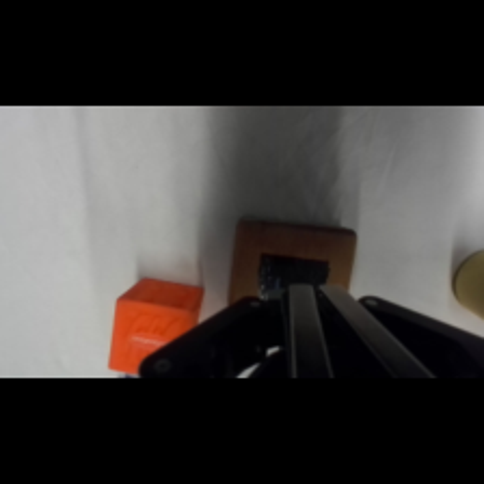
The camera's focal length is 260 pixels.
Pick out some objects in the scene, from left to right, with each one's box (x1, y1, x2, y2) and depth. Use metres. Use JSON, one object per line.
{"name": "orange cube", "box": [108, 279, 203, 376], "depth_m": 0.187}
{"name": "brown wooden square block", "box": [229, 220, 357, 305], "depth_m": 0.193}

